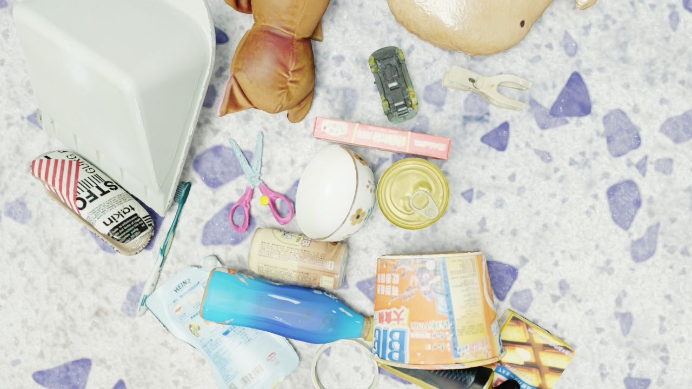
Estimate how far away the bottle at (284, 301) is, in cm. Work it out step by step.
Edge pixels: (204, 291), (363, 328)
Real span across the line of sight ≈ 19.8 cm
Span in the image = √((363 - 204)² + (328 - 291)²) = 163 px
Focal length ≈ 500 px
Depth = focal length × real span / span in the image = 500 × 19.8 / 163 = 60.7 cm
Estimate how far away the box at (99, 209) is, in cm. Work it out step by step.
Edge pixels: (38, 155), (148, 243)
Real span across the line of sight ≈ 17.8 cm
Span in the image = √((148 - 38)² + (243 - 155)²) = 141 px
Depth = focal length × real span / span in the image = 500 × 17.8 / 141 = 63.1 cm
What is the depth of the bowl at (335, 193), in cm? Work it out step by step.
Edge pixels: (334, 144), (334, 241)
Real span across the line of sight ≈ 11.6 cm
Span in the image = 241 - 144 = 97 px
Depth = focal length × real span / span in the image = 500 × 11.6 / 97 = 59.8 cm
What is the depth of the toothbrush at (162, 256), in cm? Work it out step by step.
Edge pixels: (185, 182), (140, 316)
Real span across the line of sight ≈ 18.4 cm
Span in the image = √((185 - 140)² + (316 - 182)²) = 141 px
Depth = focal length × real span / span in the image = 500 × 18.4 / 141 = 65.2 cm
